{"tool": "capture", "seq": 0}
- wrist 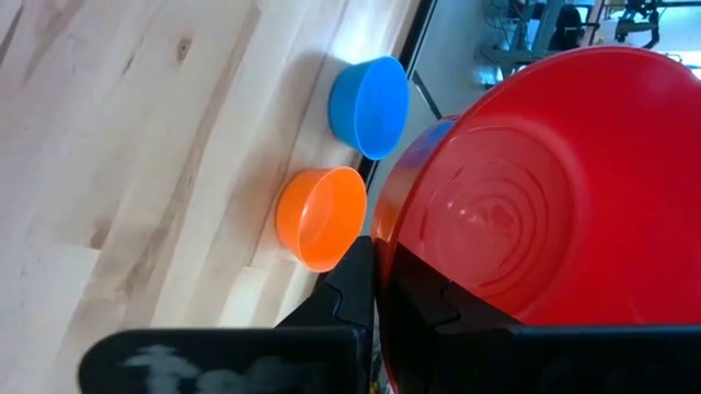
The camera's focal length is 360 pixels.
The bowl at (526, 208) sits 13 cm from the camera.
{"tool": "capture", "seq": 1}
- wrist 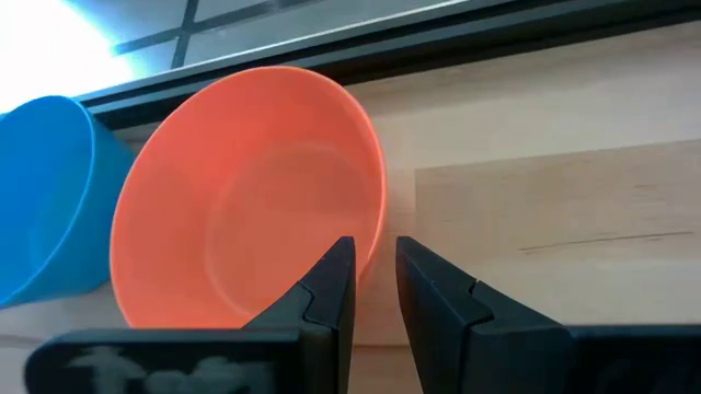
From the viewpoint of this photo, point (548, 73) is 16 cm away.
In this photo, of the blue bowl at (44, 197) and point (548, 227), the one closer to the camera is point (548, 227).
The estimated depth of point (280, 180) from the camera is 18 cm.
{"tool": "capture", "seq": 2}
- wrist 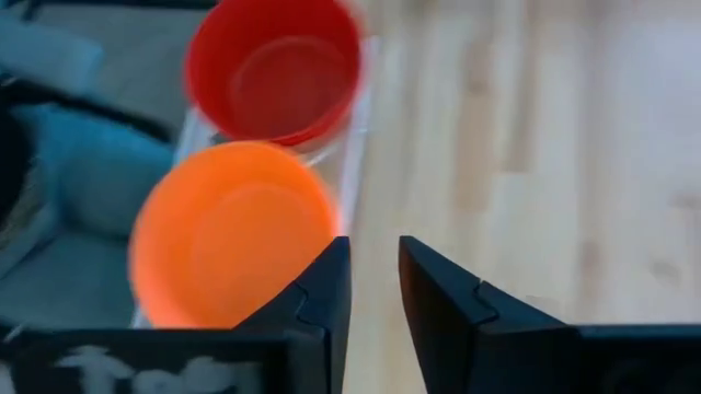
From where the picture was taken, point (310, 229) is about 22 cm away.
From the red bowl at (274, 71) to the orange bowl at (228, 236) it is 13 cm.
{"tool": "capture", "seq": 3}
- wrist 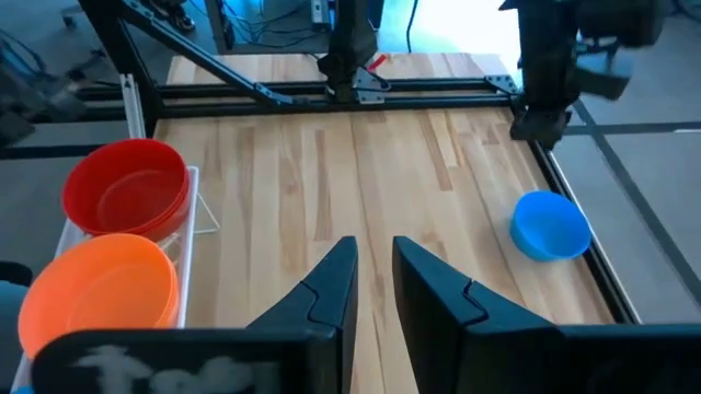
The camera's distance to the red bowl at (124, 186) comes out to 42 cm.
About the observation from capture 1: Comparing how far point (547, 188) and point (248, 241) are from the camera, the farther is point (248, 241).
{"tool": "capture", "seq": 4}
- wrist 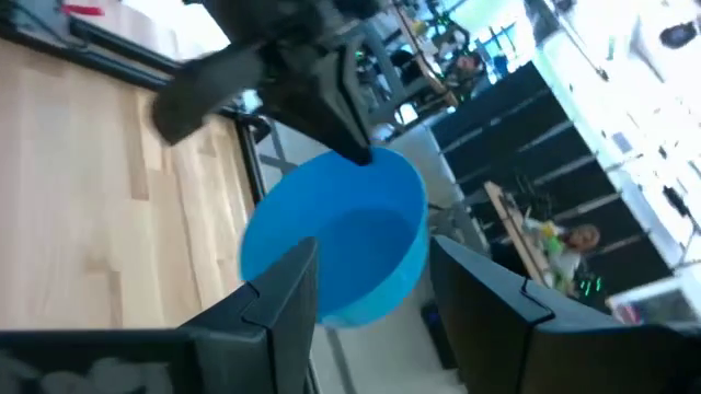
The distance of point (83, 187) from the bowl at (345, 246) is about 36 cm.
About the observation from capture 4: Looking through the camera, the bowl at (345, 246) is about 24 cm away.
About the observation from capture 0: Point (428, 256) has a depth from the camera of 13 cm.
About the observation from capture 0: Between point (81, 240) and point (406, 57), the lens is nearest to point (81, 240).
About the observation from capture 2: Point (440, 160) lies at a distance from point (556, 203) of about 13 cm.
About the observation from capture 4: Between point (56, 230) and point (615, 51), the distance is 444 cm.
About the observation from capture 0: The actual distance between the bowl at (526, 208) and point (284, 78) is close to 27 cm.
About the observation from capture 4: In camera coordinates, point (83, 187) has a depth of 42 cm.
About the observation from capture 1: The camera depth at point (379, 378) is 14 cm.
